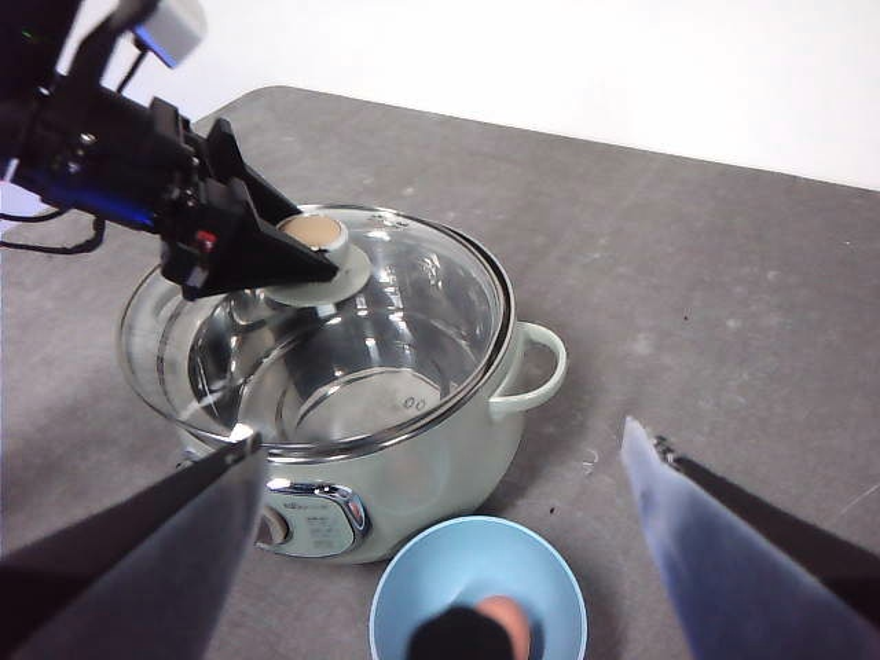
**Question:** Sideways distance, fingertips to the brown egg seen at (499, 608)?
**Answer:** Right 2.9 centimetres

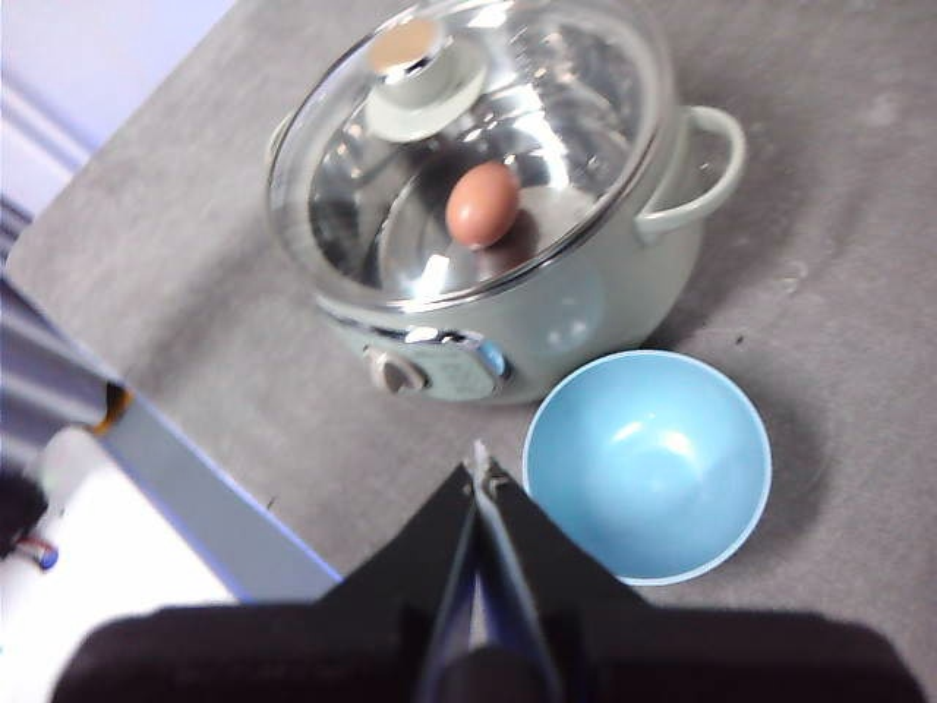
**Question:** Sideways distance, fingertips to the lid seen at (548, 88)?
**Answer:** Right 4.3 centimetres

